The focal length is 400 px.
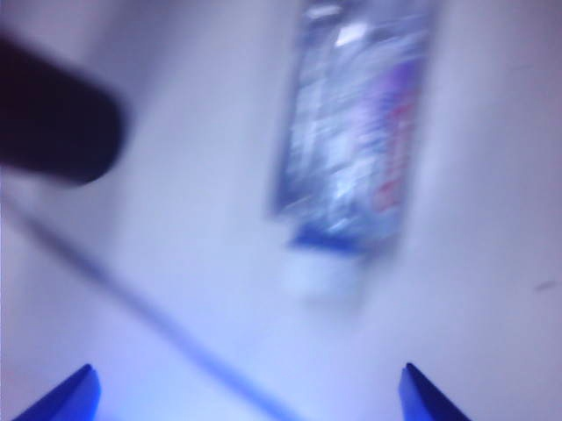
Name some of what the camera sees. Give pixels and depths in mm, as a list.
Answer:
- table [473, 289]: 185 mm

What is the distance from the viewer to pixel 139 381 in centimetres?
23.2

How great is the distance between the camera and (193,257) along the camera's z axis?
0.754 feet

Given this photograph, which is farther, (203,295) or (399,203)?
(203,295)

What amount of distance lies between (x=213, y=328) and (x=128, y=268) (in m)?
0.066

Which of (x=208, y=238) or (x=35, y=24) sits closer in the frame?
(x=208, y=238)

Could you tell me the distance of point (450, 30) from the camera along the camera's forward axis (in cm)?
20.0

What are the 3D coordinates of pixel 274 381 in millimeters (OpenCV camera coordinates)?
(-6, 90, 208)

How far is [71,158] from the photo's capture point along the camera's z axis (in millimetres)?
227

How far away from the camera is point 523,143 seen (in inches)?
7.27

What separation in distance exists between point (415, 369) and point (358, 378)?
0.028 meters

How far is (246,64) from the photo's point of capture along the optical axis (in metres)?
0.233

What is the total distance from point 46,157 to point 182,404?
153 millimetres

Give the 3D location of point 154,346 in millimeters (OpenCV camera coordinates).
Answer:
(-76, 79, 231)

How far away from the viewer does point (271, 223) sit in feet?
0.716

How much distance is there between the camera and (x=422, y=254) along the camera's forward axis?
0.193 meters

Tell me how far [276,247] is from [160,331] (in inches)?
3.35

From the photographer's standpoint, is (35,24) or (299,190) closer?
(299,190)
